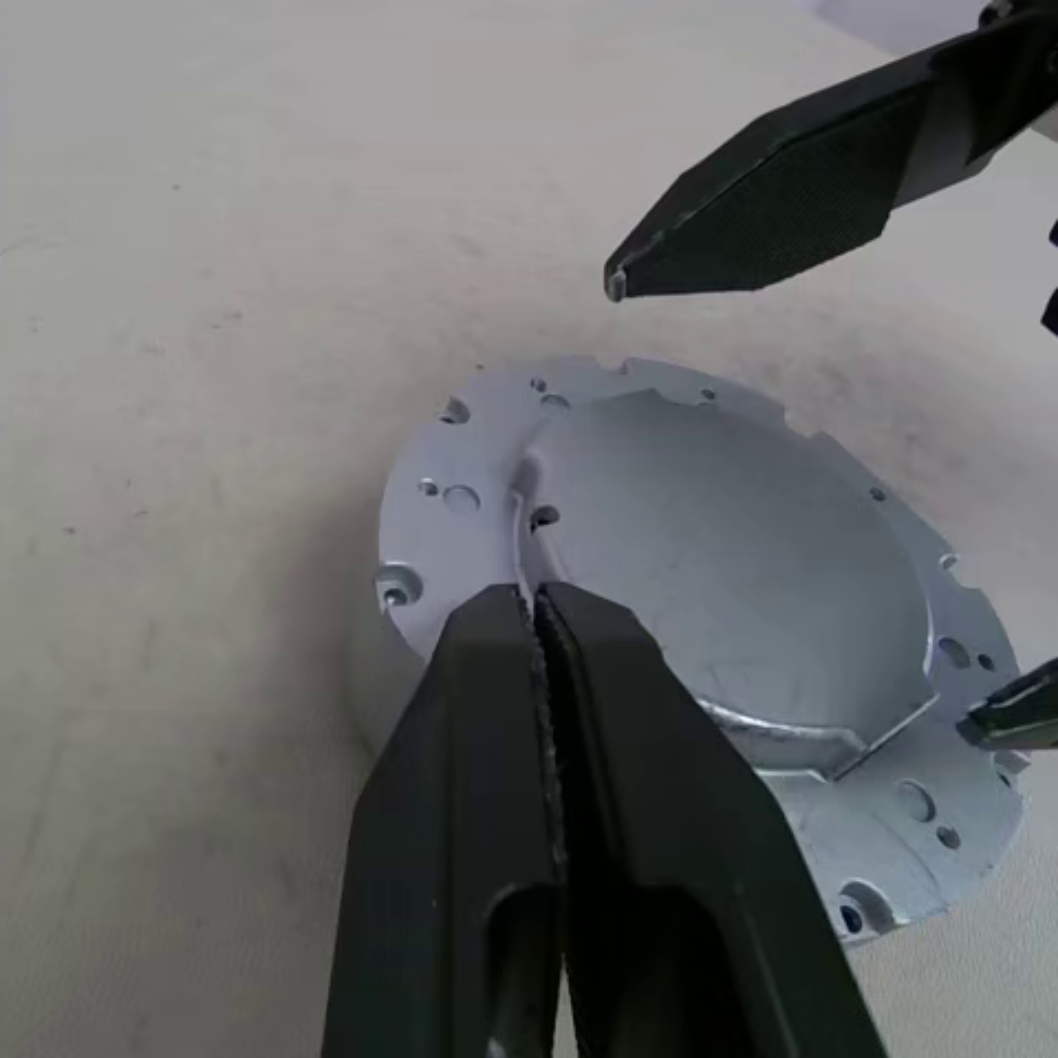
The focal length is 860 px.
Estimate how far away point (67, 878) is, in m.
0.10
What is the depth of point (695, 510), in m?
0.12
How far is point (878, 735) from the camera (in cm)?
10.7
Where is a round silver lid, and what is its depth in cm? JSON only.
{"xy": [730, 563], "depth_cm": 11.9}
